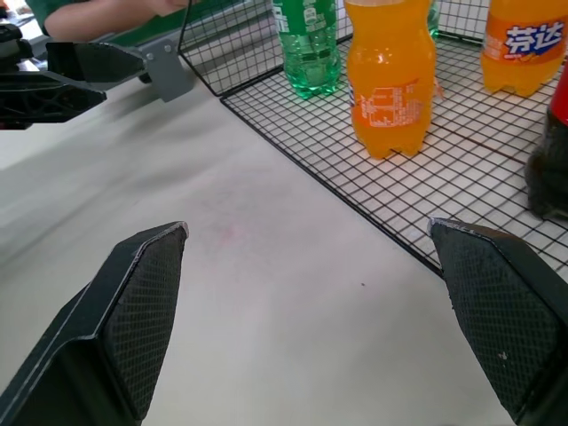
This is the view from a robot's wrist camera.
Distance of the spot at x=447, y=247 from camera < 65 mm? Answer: no
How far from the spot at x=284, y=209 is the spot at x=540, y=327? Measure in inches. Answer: 8.2 in
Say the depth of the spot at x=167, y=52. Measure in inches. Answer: 16.4 in
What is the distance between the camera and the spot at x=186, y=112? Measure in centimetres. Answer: 41.2 cm
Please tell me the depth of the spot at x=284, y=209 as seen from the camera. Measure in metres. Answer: 0.264 m
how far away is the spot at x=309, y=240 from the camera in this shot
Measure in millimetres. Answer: 235 mm
